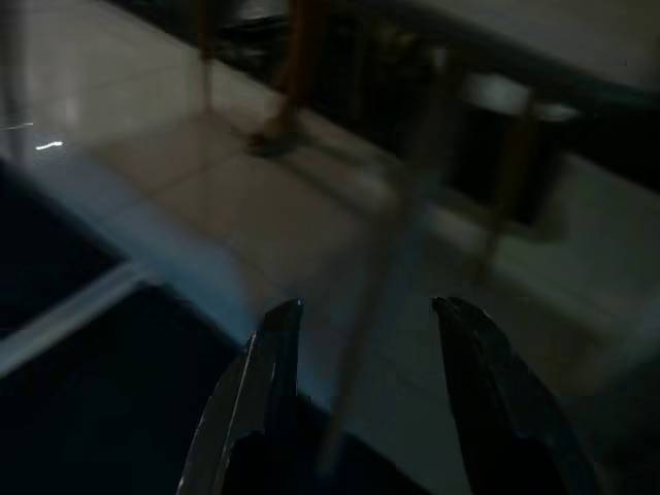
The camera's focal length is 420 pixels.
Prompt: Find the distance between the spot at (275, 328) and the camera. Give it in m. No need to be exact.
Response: 0.09 m

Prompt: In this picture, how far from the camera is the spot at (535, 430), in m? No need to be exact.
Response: 0.06 m

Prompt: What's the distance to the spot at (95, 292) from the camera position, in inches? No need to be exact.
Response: 20 in

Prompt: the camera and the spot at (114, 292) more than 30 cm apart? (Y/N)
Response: Y

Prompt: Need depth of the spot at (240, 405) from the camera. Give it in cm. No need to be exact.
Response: 7 cm

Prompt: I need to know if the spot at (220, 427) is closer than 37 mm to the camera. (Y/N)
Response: N

